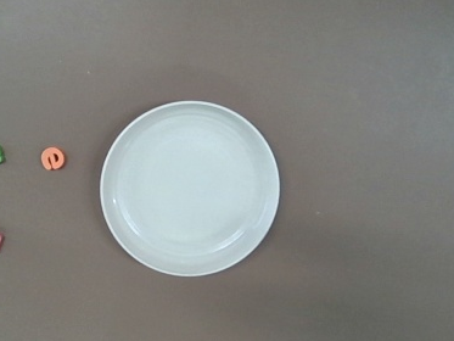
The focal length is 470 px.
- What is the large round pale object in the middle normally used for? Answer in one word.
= Serving
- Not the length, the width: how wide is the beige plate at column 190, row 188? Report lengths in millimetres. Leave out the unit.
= 200
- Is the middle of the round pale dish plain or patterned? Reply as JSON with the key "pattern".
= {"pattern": "plain"}
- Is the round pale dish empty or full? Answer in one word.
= Empty
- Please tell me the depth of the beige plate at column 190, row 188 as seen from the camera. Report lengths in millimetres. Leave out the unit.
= 541
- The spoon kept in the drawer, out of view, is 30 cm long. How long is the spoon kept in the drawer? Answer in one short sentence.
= The spoon in the drawer is 30 cm long.
